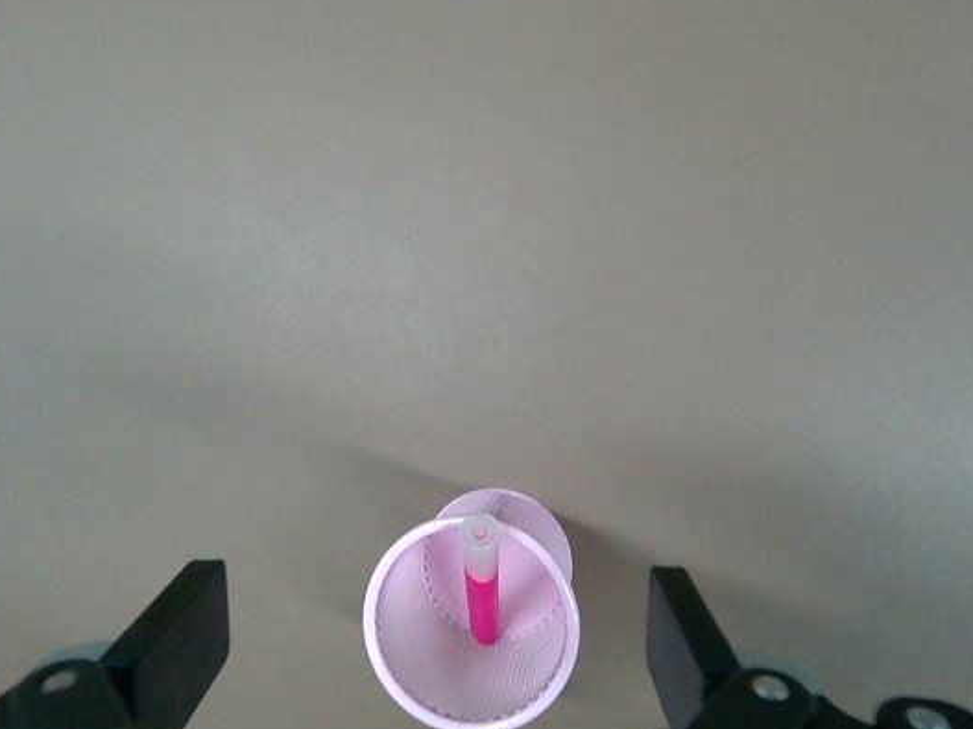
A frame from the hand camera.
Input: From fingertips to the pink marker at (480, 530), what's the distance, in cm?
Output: 11.6 centimetres
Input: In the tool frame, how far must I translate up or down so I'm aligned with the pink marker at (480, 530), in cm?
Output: 2.4 centimetres down
